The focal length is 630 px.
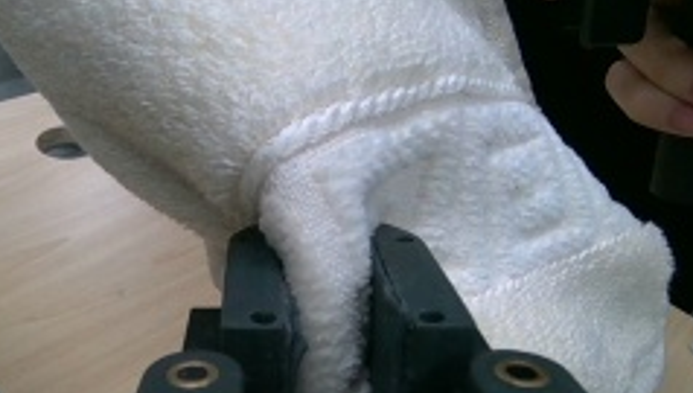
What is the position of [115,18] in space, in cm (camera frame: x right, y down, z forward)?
(-4.4, -3.4, 11.7)

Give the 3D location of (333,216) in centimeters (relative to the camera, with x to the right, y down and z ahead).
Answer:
(-0.2, 0.3, 9.7)

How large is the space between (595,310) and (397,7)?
0.071m

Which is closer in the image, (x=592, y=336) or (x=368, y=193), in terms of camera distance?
(x=368, y=193)

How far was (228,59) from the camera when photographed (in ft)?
0.323

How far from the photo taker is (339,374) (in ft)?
0.301

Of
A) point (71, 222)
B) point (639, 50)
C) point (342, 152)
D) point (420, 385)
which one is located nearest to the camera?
point (420, 385)

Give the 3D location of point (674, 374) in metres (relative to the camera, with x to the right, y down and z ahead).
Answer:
(0.209, 0.116, 0.433)

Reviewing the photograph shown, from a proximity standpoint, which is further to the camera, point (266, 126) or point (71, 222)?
point (71, 222)

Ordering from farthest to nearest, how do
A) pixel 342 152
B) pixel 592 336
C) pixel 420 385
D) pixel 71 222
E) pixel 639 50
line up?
pixel 71 222 > pixel 639 50 > pixel 592 336 > pixel 342 152 > pixel 420 385

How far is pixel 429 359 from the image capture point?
0.078 meters

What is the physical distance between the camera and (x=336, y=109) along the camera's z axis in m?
0.104

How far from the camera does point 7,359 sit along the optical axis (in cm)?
31.9

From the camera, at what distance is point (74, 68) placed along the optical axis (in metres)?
0.121

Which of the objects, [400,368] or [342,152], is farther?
[342,152]

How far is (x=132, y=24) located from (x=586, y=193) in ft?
0.328

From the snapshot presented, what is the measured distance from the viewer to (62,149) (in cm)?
48.3

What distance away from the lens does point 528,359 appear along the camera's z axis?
0.075 m

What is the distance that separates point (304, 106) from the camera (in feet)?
0.335

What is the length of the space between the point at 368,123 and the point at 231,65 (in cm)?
2.6

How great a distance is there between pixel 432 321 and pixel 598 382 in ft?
0.185

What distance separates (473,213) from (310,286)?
0.153ft

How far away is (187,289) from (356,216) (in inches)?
12.49
